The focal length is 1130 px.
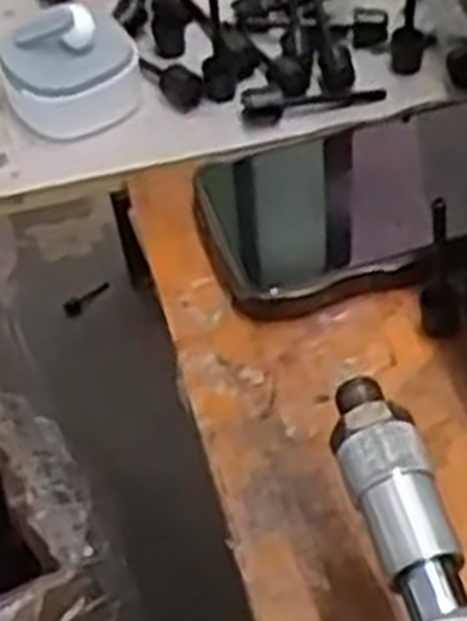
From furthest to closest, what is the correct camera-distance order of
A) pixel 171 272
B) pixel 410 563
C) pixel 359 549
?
pixel 171 272
pixel 359 549
pixel 410 563

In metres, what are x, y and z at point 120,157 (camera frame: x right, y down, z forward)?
(-0.046, -0.063, 0.483)

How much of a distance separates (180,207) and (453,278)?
0.114 metres

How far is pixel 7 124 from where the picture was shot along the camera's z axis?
0.505 meters

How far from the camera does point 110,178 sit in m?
0.483

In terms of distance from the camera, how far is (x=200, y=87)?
50.0cm

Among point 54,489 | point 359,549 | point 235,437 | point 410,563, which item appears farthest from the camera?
point 54,489

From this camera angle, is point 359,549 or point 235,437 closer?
point 359,549

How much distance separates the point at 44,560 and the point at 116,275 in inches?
27.40

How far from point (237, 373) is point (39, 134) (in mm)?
153

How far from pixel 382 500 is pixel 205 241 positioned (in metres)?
0.175

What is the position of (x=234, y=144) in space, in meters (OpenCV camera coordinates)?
(0.001, -0.068, 0.476)

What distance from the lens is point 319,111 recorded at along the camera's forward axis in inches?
19.48

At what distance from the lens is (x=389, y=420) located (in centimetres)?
30.2

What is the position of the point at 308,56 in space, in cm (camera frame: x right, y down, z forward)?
(3.3, -11.1, 50.3)

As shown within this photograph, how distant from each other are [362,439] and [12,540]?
0.697 metres

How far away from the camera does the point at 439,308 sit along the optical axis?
0.409 meters

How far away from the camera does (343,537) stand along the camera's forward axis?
14.22 inches

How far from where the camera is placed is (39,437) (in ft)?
2.362

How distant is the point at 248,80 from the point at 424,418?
187 mm

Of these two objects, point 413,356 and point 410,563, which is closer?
point 410,563

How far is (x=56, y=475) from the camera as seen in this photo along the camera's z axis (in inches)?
27.02
